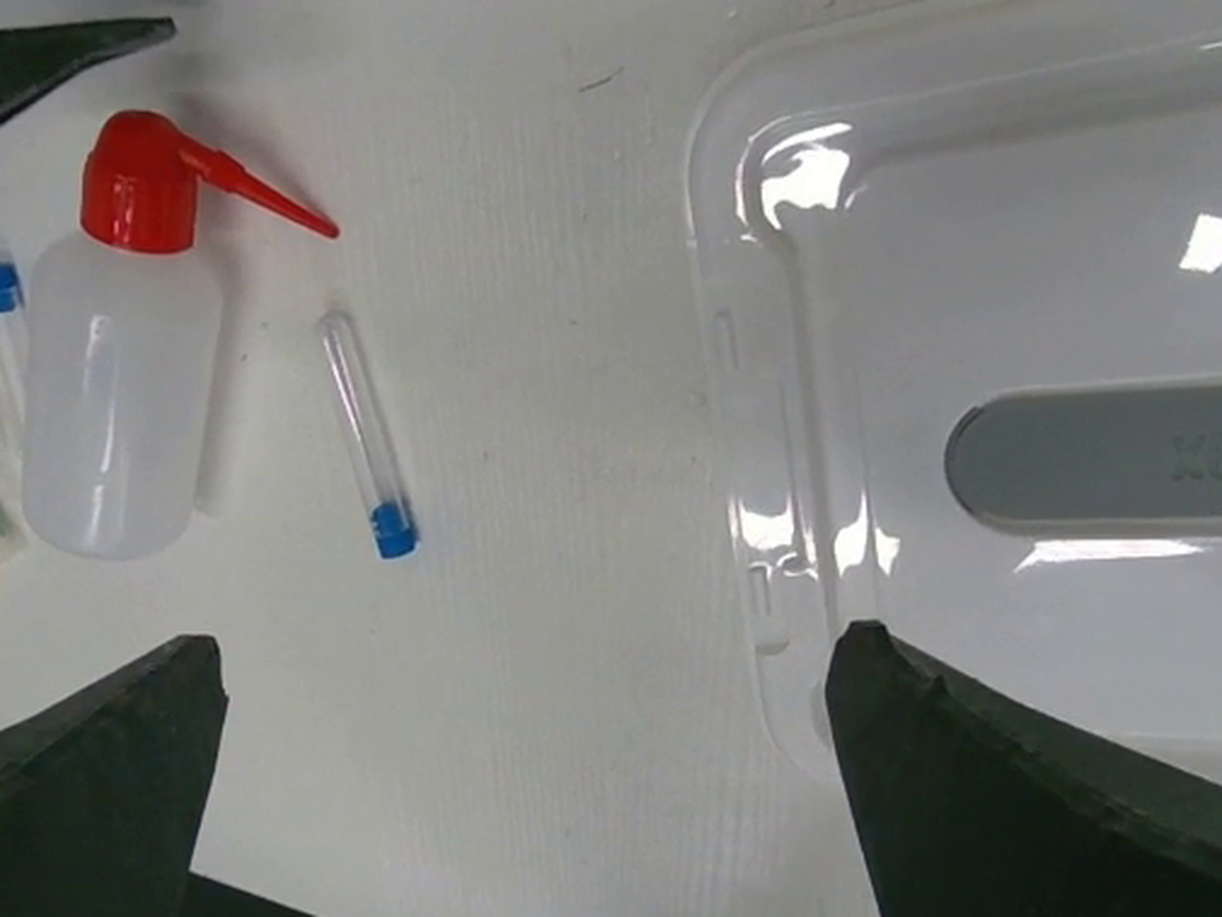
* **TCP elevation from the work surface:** 6.3 in
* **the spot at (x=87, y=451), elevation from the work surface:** 2.1 in
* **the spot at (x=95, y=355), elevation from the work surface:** 2.1 in
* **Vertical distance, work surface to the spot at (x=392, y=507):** 0.0 in
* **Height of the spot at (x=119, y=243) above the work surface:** 1.8 in
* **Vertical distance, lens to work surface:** 10.8 in
